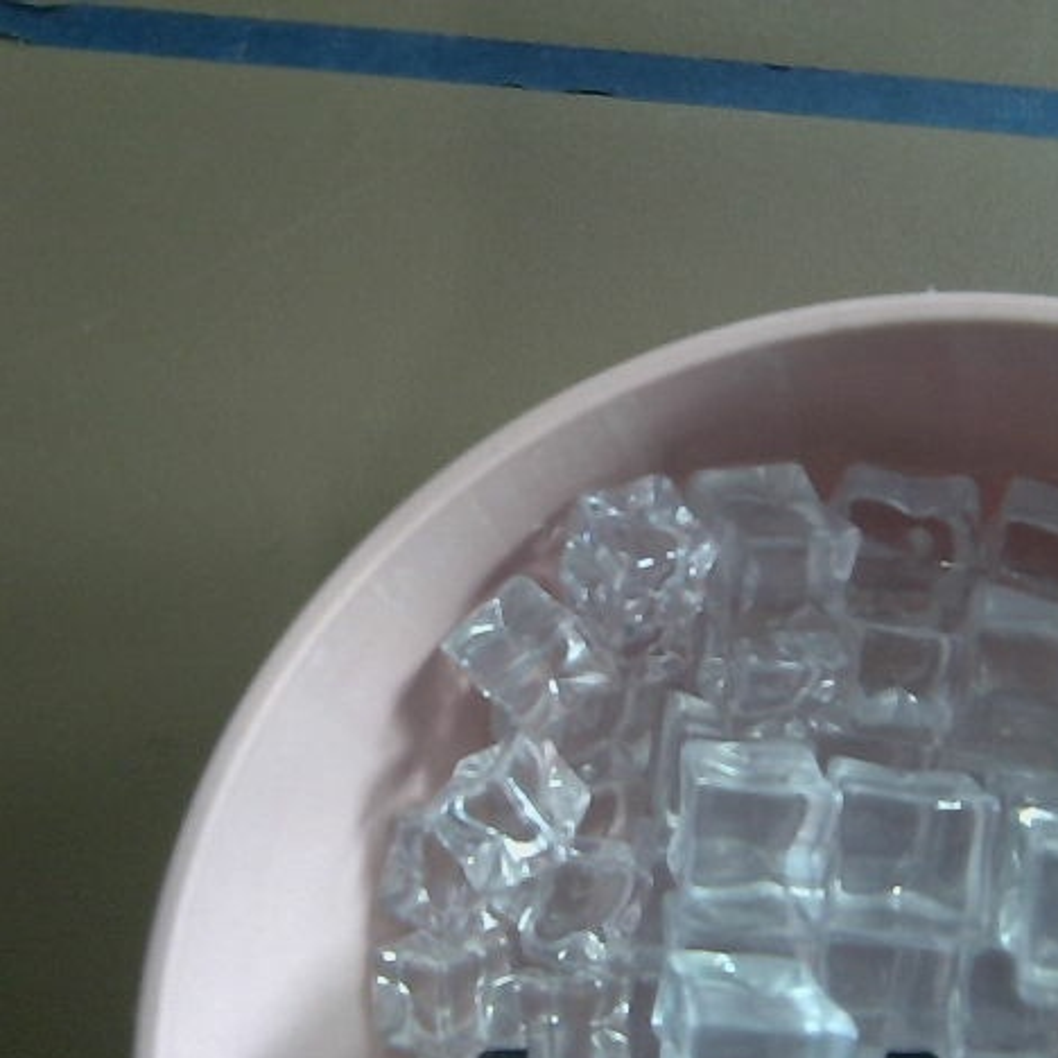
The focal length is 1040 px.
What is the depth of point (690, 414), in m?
0.15
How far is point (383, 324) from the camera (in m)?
0.23
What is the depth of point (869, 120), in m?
0.22
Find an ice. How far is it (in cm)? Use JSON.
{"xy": [744, 1018], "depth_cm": 15.8}
